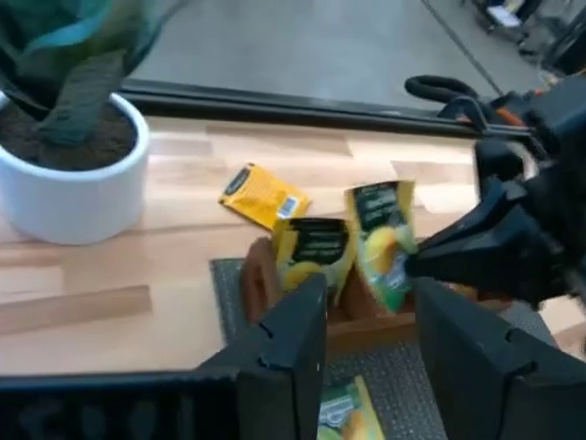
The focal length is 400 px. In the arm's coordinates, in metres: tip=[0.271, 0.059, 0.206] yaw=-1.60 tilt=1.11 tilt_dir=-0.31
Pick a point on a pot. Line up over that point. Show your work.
Pot: at (70, 207)
Where the gripper would land: (198, 434)
Offset right in the picture: about -0.117 m
Offset up in the picture: about 0.116 m
Picture right, in the arm's axes = (cos(yaw), sin(yaw)) = (cos(-1.60), sin(-1.60)) = (-0.029, -1.000)
Picture up, in the arm's axes = (-sin(yaw), cos(yaw)) = (1.000, -0.029)
Move = offset right * picture right + offset up * picture up = -0.117 * (-0.029, -1.000) + 0.116 * (1.000, -0.029) = (0.119, 0.114) m
Target = tip + move = (0.271, 0.059) + (0.119, 0.114) = (0.390, 0.173) m
Distance to move = sqrt(0.119^2 + 0.114^2) = 0.165 m
Lined up before the move (within 0.02 m)? 0.165 >= 0.02, so no
